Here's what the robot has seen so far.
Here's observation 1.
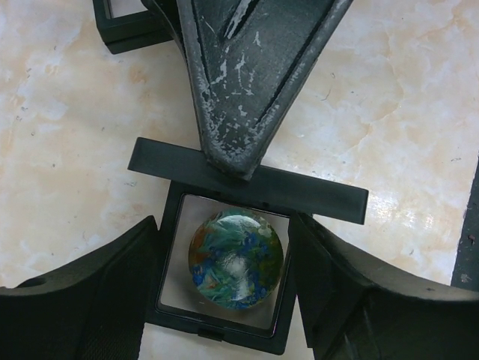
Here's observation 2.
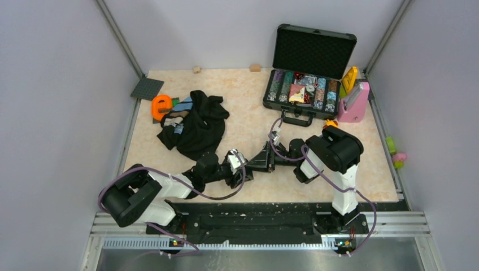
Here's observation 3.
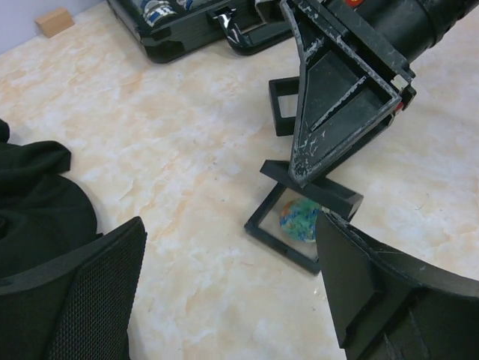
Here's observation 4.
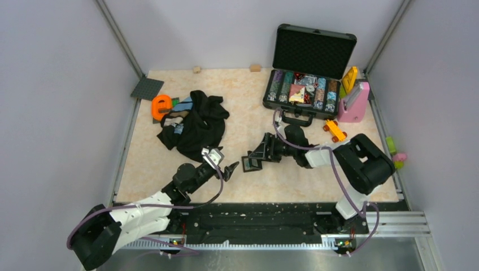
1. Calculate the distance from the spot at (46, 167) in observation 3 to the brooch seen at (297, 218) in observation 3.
Approximately 9.6 inches
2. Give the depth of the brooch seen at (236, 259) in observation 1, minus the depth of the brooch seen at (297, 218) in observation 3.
-5.2 inches
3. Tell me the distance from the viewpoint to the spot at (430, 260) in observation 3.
Approximately 9.7 inches
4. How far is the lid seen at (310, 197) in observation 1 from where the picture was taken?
Approximately 3.6 inches
